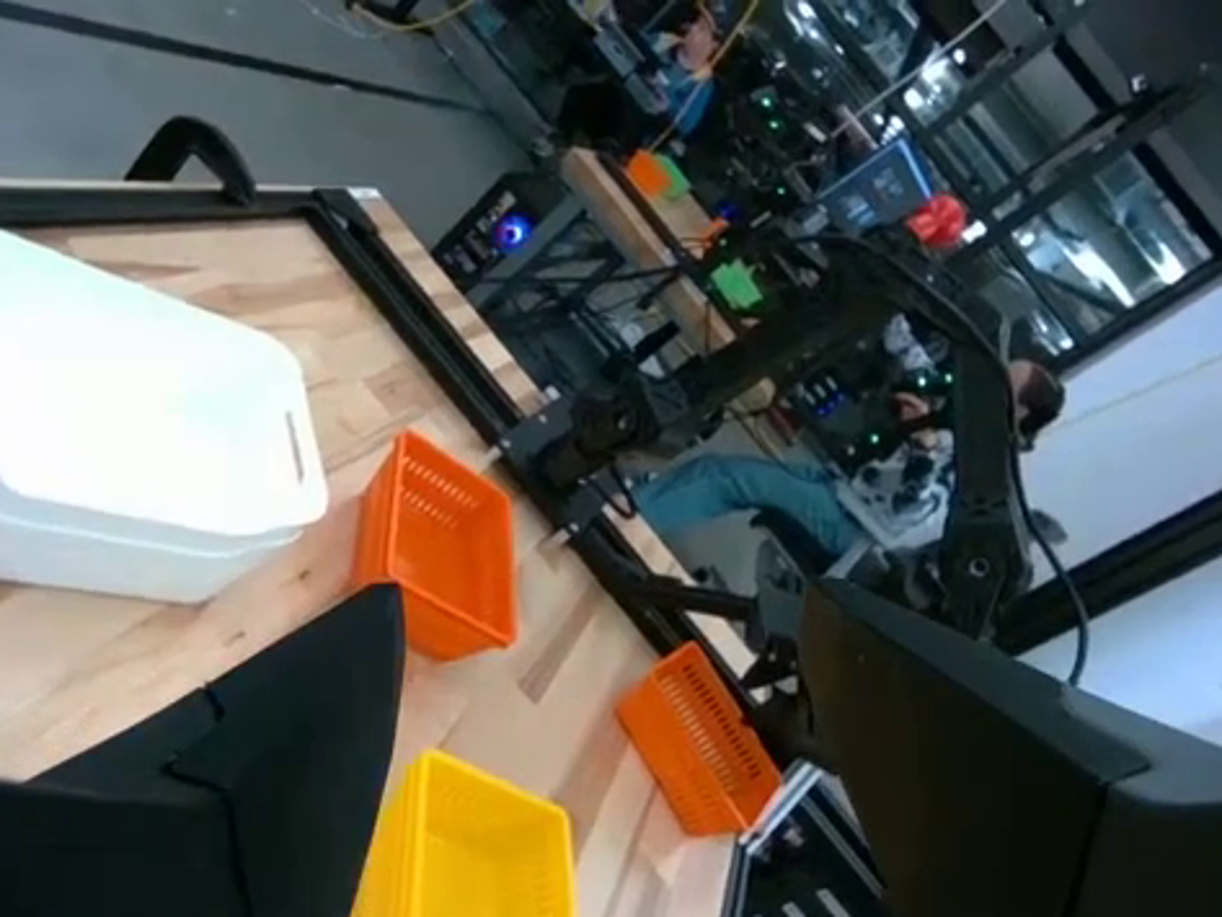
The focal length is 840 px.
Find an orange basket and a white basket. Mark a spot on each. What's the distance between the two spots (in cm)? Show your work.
Orange basket: at (698, 745), depth ≈ 77.8 cm
White basket: at (94, 461), depth ≈ 36.0 cm
Offset across the image ≈ 43.4 cm
Depth offset = 77.8 − 36.0 = 41.8 cm
Straight-line distance = √(offset across the image² + depth offset²) = √(43.4² + 41.8²) = 60.3 cm
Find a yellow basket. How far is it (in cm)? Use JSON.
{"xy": [474, 851], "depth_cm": 51.1}
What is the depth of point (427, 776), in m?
0.45
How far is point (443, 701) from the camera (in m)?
0.59
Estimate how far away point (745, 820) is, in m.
0.71
